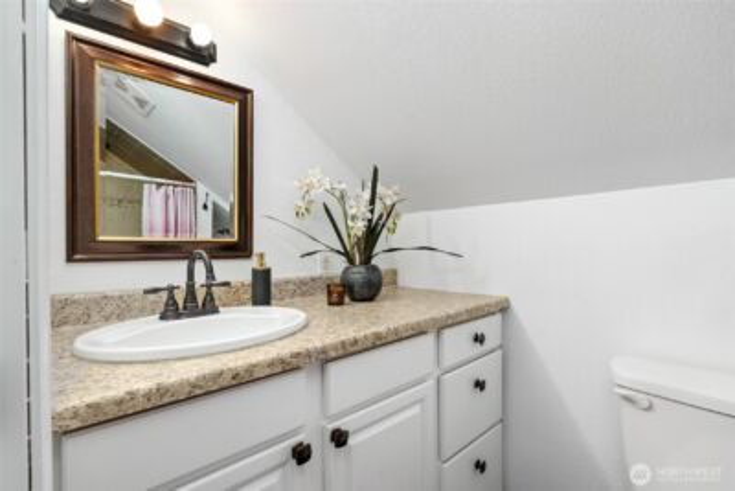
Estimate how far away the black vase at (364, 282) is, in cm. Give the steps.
Opposite edges: (340, 279), (382, 279)
Actual span ≈ 16.6 cm
Apparent span = 382 − 340 = 42 px
Focal length ≈ 330 px
Distance = focal length × actual span ÷ apparent span = 330 × 16.6 ÷ 42 = 130.4 cm
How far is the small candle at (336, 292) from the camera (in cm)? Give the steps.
Opposite edges: (336, 282), (336, 306)
Actual span ≈ 8.3 cm
Apparent span = 306 − 282 = 24 px
Distance = focal length × actual span ÷ apparent span = 330 × 8.3 ÷ 24 = 114.1 cm
